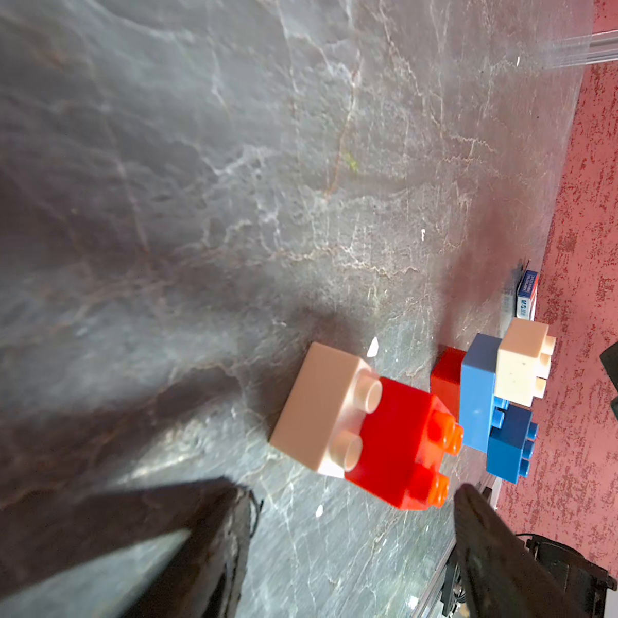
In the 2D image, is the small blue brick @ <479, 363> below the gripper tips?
no

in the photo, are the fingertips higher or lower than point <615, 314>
lower

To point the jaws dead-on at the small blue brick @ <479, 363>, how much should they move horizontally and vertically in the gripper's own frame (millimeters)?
74 to the right; 29 down

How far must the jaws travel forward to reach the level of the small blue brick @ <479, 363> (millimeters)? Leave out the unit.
102

